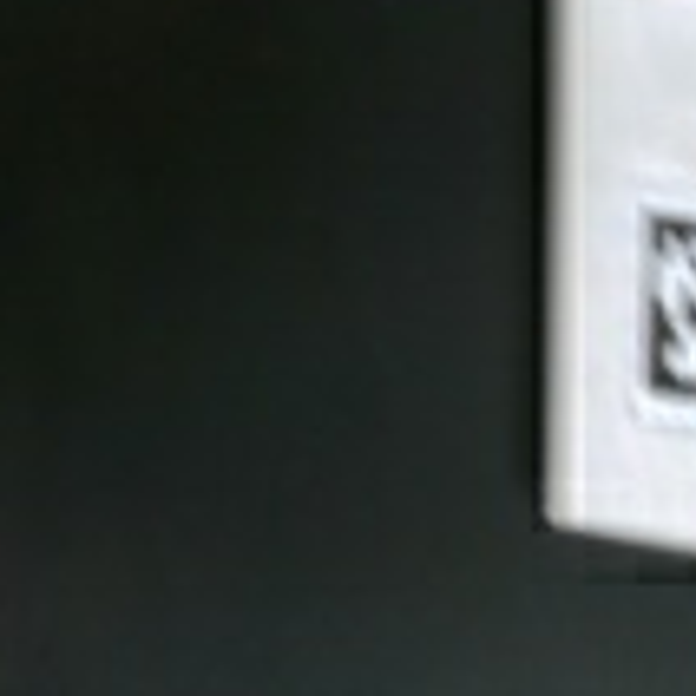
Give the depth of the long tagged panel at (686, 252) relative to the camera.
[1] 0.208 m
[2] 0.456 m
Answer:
[1] 0.208 m
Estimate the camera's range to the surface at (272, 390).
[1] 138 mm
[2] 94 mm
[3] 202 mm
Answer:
[3] 202 mm
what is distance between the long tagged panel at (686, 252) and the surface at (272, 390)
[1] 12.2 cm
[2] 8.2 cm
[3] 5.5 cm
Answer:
[2] 8.2 cm
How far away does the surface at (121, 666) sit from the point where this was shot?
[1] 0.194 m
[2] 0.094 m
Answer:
[1] 0.194 m
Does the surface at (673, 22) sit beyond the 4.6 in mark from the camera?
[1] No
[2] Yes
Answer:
[2] Yes
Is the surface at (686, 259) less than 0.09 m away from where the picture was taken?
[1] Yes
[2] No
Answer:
[2] No
